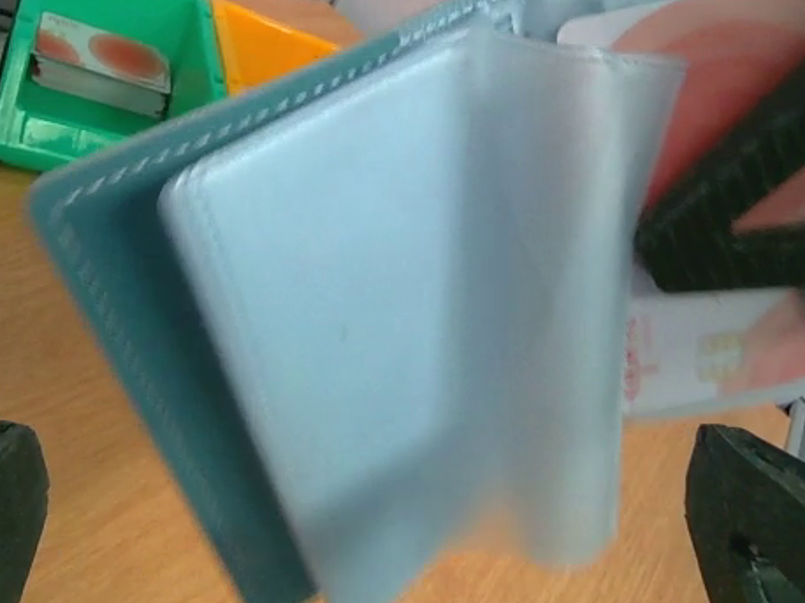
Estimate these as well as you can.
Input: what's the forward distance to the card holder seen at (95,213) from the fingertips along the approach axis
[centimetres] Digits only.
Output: 0.7
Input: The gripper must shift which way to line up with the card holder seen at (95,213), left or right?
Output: left
